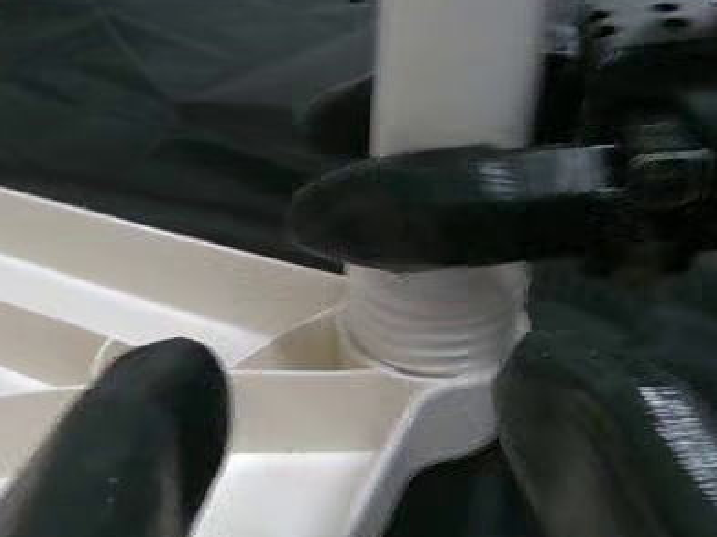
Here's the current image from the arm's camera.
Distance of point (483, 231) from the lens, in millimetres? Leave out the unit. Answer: 144
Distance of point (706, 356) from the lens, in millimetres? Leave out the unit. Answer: 261
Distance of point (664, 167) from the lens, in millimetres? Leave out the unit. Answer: 148
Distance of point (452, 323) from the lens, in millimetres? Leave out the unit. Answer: 181
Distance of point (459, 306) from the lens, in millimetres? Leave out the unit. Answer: 178
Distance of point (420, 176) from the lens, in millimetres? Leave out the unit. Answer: 145
